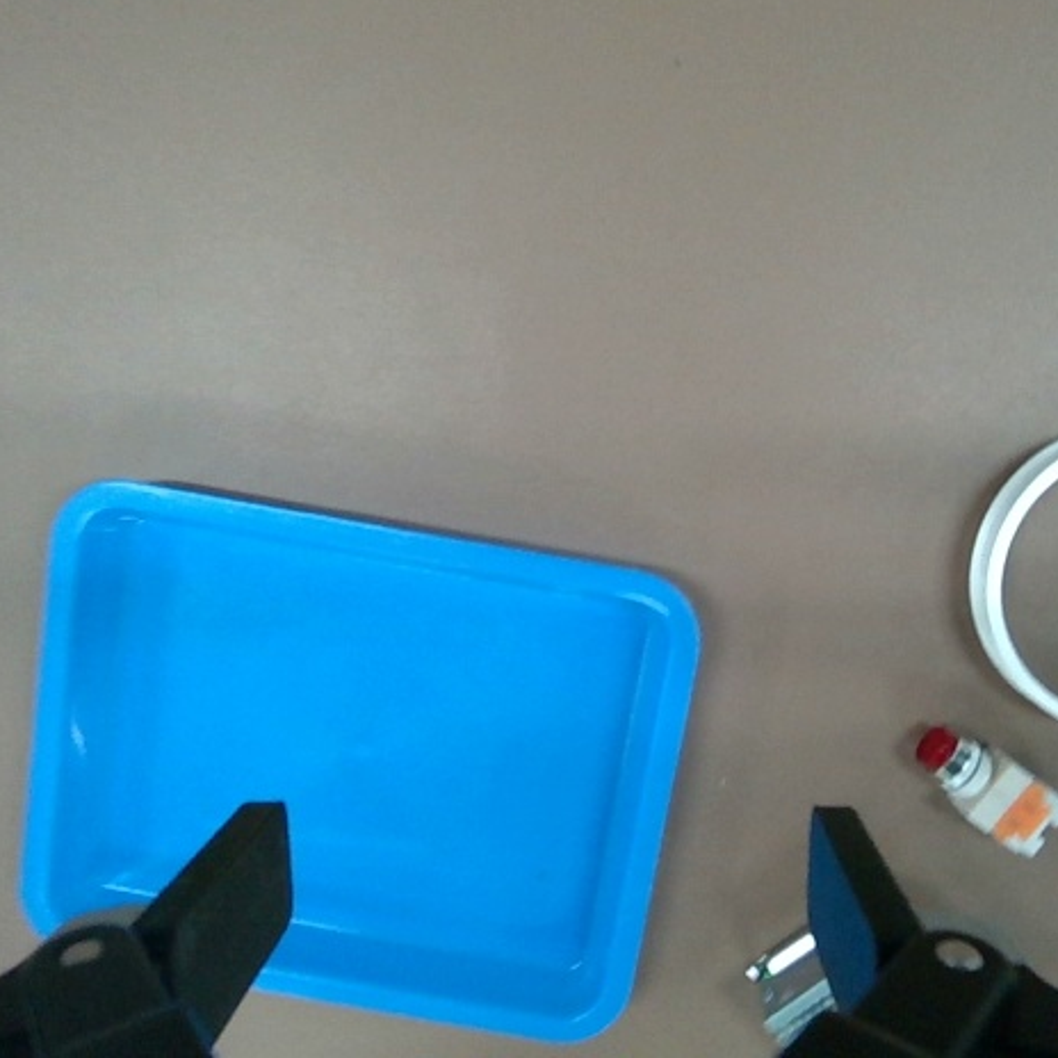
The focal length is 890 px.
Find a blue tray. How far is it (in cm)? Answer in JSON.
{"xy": [457, 705], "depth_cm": 48.2}
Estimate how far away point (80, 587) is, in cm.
45.4
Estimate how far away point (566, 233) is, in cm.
44.8
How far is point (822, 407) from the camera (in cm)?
46.0
